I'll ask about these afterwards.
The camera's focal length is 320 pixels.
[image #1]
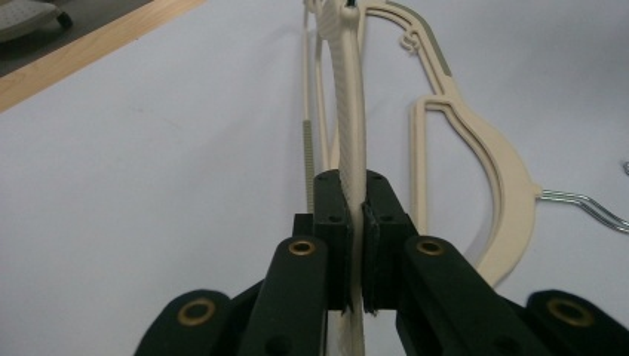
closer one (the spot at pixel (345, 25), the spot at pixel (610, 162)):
the spot at pixel (345, 25)
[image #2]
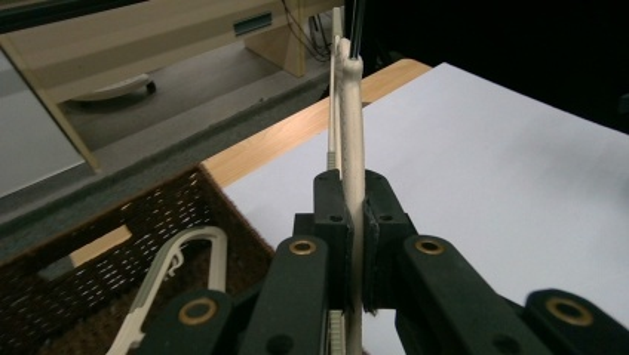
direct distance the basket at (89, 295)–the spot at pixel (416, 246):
38.4 cm
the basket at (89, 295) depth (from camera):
33.4 cm
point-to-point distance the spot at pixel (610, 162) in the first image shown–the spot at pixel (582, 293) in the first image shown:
9.8 cm
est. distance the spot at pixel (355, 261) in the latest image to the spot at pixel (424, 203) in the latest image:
39.8 cm
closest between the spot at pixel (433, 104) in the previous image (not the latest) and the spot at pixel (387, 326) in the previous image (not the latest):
the spot at pixel (387, 326) in the previous image (not the latest)
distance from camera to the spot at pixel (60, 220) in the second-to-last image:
21.7 cm
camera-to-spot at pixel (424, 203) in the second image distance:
45.4 cm
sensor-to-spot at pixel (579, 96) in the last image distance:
92.6 cm
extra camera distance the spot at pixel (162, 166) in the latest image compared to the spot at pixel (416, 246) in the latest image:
130.1 cm
